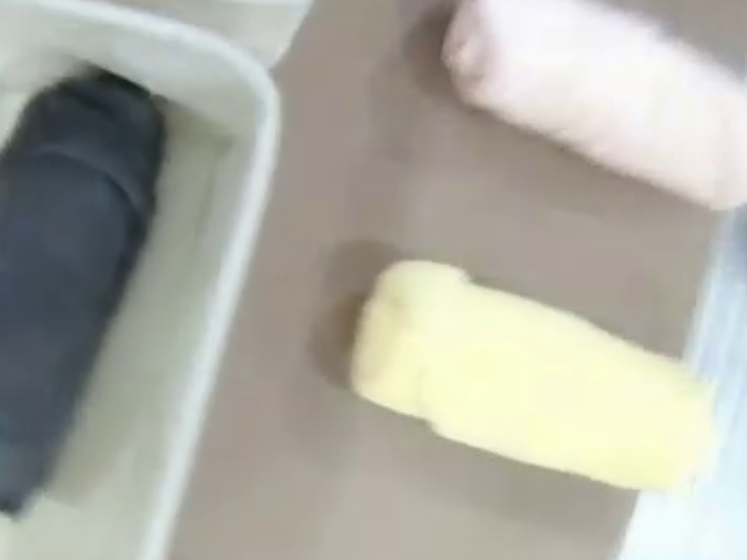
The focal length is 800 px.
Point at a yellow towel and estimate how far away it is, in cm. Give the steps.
Position in the image: (514, 378)
Opposite edges: (506, 454), (563, 313)
Apparent span = sqrt((563 - 506)**2 + (454 - 313)**2) = 152 px
Real span ~ 8.1 cm
Distance from the camera = focal length * real span / apparent span = 800 * 8.1 / 152 = 42.6 cm
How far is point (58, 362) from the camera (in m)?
0.335
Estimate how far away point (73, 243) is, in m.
0.329
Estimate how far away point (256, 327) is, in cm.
42.8
